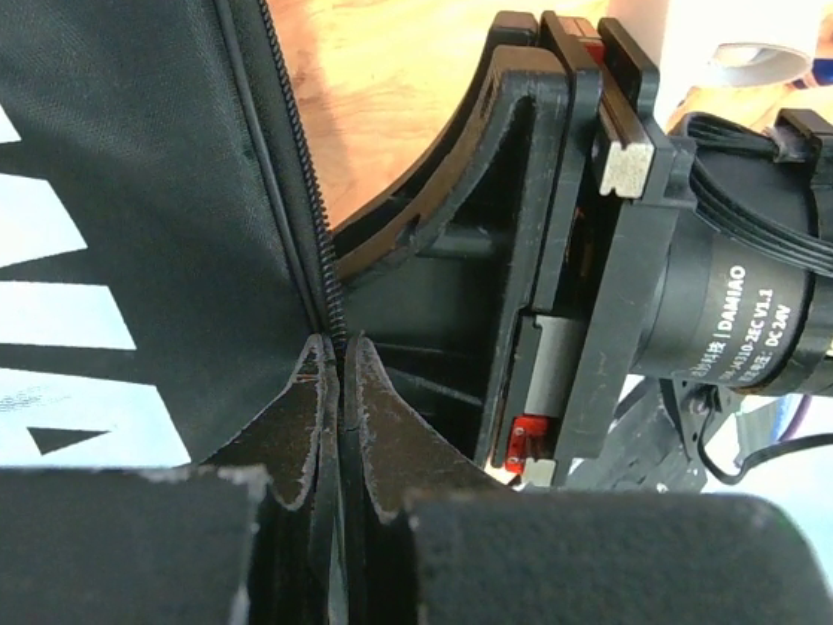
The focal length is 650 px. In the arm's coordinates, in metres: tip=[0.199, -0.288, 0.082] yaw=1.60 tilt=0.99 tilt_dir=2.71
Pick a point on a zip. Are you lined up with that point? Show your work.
Zip: pixel (328, 290)
Spot straight below the gripper: (272, 332)
Error right in the image: about -0.004 m
Error up in the image: about 0.013 m
Image right, in the arm's axes = (cos(yaw), sin(yaw)) = (cos(1.60), sin(1.60)) = (-0.029, 1.000)
Image up, in the arm's axes = (-sin(yaw), cos(yaw)) = (-1.000, -0.029)
Move = error right * image right + error up * image up = -0.004 * (-0.029, 1.000) + 0.013 * (-1.000, -0.029) = (-0.013, -0.004) m
Goal = tip + move = (0.199, -0.288) + (-0.013, -0.004) = (0.186, -0.292) m
Distance to move = sqrt((-0.013)^2 + (-0.004)^2) = 0.014 m
Lined up (within 0.02 m)? 0.014 < 0.02, so yes
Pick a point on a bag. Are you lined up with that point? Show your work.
Bag: pixel (21, 285)
Spot straight below the gripper: (272, 332)
Error right in the image: about -0.059 m
Error up in the image: about 0.012 m
Image right, in the arm's axes = (cos(yaw), sin(yaw)) = (cos(1.60), sin(1.60)) = (-0.029, 1.000)
Image up, in the arm's axes = (-sin(yaw), cos(yaw)) = (-1.000, -0.029)
Move = error right * image right + error up * image up = -0.059 * (-0.029, 1.000) + 0.012 * (-1.000, -0.029) = (-0.010, -0.059) m
Goal = tip + move = (0.199, -0.288) + (-0.010, -0.059) = (0.189, -0.347) m
Distance to move = sqrt((-0.010)^2 + (-0.059)^2) = 0.060 m
Lined up (within 0.02 m)? 0.060 >= 0.02, so no
